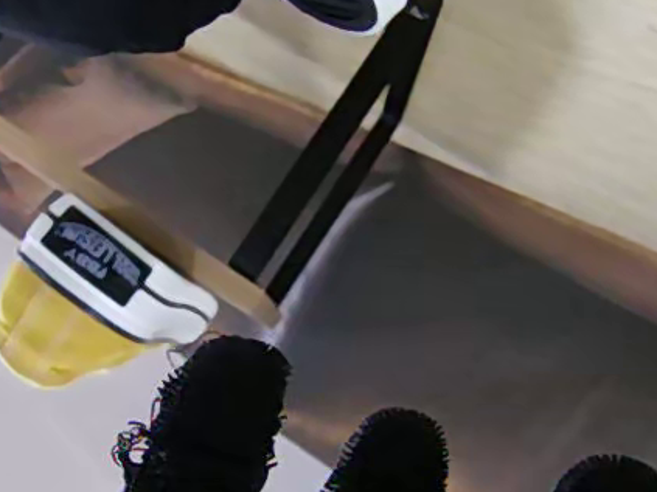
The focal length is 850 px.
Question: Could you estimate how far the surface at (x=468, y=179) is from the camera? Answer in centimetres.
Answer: about 59.6 centimetres

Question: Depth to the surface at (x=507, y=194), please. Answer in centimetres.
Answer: about 57.7 centimetres

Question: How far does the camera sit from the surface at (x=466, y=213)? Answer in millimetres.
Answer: about 586 millimetres

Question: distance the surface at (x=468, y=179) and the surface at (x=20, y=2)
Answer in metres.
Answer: about 0.408 metres

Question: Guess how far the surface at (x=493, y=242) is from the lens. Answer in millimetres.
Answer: about 569 millimetres

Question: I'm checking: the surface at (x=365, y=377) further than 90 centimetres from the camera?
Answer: no

